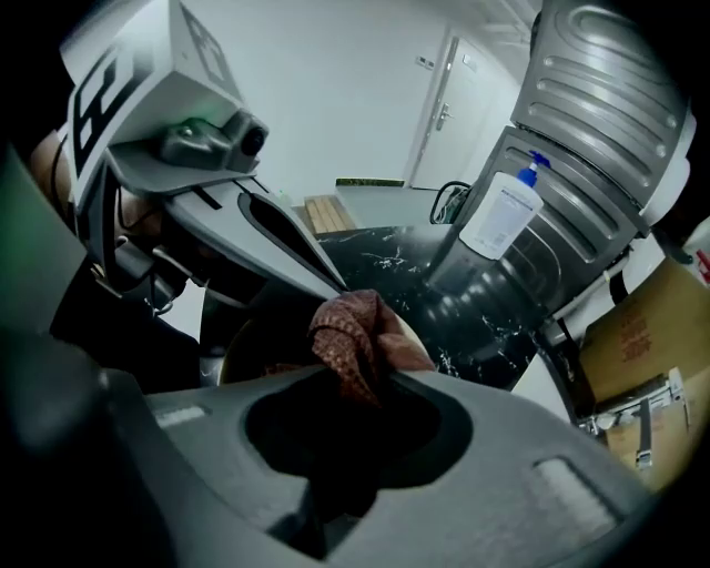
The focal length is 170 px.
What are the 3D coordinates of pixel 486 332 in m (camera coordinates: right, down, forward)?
(0.154, 0.064, 0.168)

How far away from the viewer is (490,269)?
9.82 inches

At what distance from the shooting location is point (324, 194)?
5.926 feet

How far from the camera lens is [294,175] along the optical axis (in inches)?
59.09

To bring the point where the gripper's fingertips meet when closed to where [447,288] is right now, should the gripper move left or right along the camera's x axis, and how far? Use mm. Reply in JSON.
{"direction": "right", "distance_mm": 123}

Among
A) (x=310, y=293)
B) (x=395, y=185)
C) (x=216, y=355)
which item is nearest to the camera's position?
(x=310, y=293)

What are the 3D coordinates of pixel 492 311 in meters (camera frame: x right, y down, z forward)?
(0.181, 0.043, 0.190)

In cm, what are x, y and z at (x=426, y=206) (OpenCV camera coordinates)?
(82.4, -87.3, 185.1)

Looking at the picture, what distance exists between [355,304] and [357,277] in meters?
0.092

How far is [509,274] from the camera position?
0.253 m

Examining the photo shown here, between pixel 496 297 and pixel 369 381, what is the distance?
23.6 cm

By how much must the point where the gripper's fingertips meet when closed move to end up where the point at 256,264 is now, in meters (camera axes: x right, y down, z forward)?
(-0.033, -0.059, -0.047)

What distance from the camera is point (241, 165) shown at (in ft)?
0.253

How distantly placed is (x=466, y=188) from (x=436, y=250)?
1.337 meters

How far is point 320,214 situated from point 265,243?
1609 millimetres

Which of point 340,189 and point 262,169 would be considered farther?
point 340,189

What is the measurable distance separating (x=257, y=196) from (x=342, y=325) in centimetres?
9.4

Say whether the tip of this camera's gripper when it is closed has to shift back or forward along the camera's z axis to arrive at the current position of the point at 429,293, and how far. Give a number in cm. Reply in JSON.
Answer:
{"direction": "forward", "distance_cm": 8.5}

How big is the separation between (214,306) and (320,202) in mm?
1779

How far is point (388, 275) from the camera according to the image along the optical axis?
0.199 meters

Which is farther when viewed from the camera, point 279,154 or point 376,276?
point 279,154

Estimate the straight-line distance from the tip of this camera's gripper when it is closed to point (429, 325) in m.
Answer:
0.100

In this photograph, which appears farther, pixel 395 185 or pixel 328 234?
pixel 395 185

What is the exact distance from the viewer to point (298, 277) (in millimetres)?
77

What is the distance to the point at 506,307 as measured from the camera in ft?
0.650

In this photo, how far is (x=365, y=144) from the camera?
4.890ft

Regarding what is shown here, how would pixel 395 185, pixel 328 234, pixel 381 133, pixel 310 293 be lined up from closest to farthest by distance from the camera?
pixel 310 293 → pixel 328 234 → pixel 381 133 → pixel 395 185
